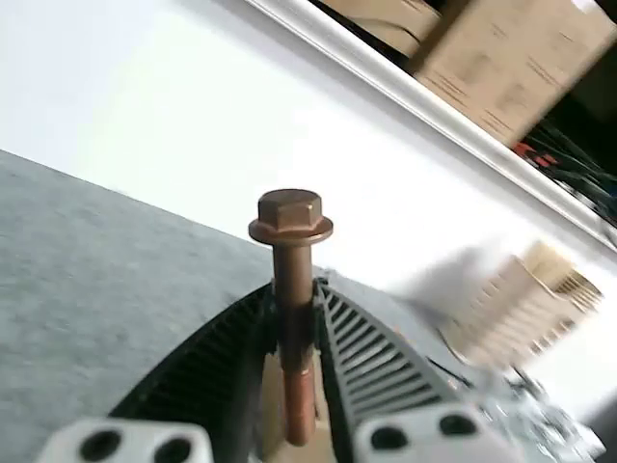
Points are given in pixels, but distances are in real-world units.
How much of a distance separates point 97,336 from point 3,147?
0.774 feet

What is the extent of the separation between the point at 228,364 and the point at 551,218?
0.661 metres

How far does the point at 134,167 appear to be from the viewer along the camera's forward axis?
1.527 ft

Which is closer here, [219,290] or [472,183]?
[219,290]

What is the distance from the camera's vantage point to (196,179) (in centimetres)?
49.1

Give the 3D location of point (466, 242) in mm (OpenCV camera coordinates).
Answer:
(229, 15, 635)

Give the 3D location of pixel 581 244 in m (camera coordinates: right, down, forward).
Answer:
(0.425, 0.019, 0.680)

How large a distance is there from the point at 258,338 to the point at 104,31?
396mm

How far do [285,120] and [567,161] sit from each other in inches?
19.70

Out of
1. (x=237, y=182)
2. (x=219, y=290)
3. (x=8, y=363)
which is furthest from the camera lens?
(x=237, y=182)

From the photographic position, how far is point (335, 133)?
0.503 meters

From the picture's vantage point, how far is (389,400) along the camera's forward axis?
3.44 inches

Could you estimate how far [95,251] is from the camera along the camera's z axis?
402 millimetres

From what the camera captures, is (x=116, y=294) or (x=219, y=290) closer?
(x=116, y=294)

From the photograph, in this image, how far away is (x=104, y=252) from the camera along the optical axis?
0.408 metres

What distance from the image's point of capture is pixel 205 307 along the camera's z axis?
1.391ft

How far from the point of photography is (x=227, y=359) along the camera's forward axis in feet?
0.323

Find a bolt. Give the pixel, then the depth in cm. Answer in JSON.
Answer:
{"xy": [291, 222], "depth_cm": 11.5}
